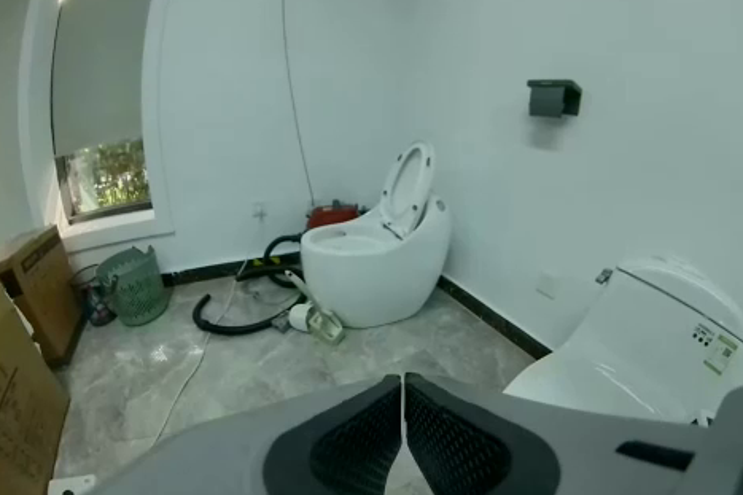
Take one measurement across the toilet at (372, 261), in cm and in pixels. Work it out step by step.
Actual size: about 66.1 cm
Edges: (322, 304), (444, 203)
Size in the image = sqrt((444 - 322)^2 + (304 - 203)^2) = 158 px
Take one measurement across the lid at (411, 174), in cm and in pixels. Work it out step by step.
Actual size: about 40.5 cm
Edges: (392, 230), (423, 143)
Size in the image = sqrt((423 - 392)^2 + (230 - 143)^2) = 92 px
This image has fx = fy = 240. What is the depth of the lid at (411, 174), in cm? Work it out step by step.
Distance = focal length * actual size / size in the image = 240 * 40.5 / 92 = 105.7 cm
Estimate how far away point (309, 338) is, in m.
0.989
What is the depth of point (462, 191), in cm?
118.7
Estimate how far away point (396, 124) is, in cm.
148.0
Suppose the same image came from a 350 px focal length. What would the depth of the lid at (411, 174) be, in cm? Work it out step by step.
Distance = focal length * actual size / size in the image = 350 * 40.5 / 92 = 154.1 cm
